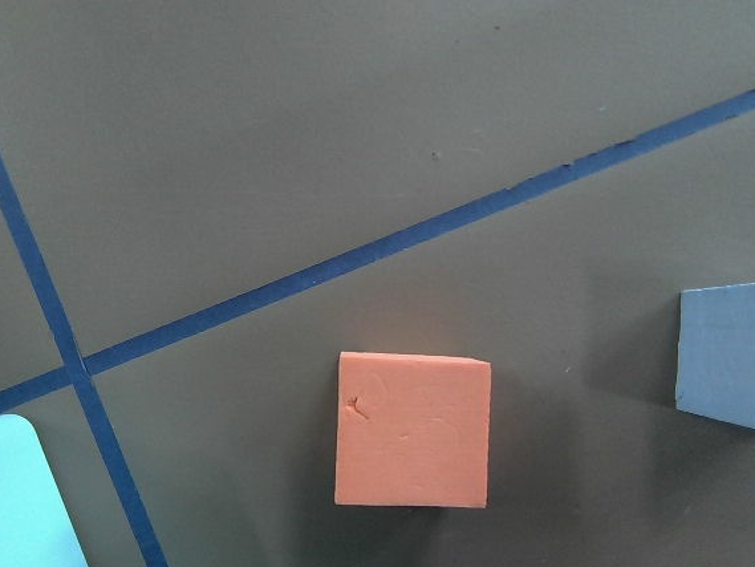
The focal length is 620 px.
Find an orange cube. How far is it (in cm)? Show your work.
Pixel: (414, 410)
Opposite edges: (410, 505), (415, 355)
Size in the image = √((415 − 410)² + (505 − 355)²) = 150 px
Physical size ≈ 6.1 cm
Distance = focal length × physical size ÷ size in the image = 620 × 6.1 ÷ 150 = 25.2 cm
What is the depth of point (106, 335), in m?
0.310
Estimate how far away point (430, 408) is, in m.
0.254
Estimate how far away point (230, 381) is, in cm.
31.1
